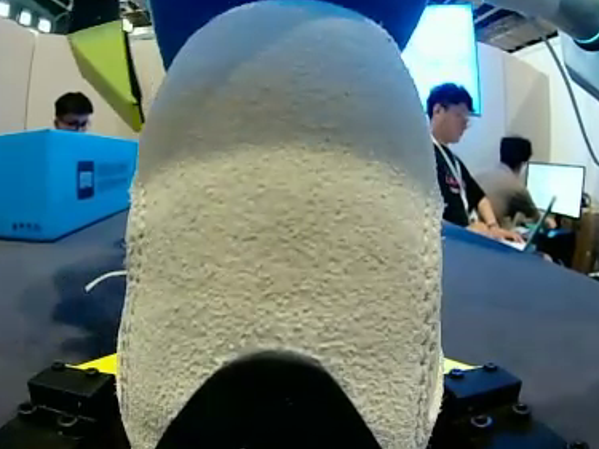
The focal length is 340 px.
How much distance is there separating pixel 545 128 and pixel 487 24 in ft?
6.269

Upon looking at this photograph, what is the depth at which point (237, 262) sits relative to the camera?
2.25 inches

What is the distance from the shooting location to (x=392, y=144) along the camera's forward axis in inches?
2.53

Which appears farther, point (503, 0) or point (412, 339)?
point (503, 0)

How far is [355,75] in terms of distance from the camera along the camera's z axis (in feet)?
0.208

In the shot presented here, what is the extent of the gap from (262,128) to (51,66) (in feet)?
9.021

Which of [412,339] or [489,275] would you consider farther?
[489,275]

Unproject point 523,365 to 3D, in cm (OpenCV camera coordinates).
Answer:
(13.0, 8.0, 15.1)

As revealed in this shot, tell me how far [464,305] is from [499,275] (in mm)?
108

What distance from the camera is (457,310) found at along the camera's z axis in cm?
23.0

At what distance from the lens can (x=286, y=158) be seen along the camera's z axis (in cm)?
6.0

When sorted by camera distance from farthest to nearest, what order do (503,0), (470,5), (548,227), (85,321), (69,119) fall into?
1. (548,227)
2. (470,5)
3. (69,119)
4. (503,0)
5. (85,321)

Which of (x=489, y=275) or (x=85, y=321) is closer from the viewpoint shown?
(x=85, y=321)

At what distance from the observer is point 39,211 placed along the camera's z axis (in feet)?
1.066

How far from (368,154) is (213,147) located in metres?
0.029

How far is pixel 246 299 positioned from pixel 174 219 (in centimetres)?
2.0

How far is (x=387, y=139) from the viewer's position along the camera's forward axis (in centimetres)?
6.4

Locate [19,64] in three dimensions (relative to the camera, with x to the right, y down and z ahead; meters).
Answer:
(-1.906, -1.110, 1.530)

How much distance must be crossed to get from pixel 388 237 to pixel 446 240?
459mm

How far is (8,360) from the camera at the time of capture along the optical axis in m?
0.116

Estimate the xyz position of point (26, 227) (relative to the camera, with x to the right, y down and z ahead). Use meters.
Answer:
(-0.343, 0.005, 0.324)

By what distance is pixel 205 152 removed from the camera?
0.061 meters

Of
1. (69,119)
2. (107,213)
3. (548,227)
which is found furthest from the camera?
(548,227)
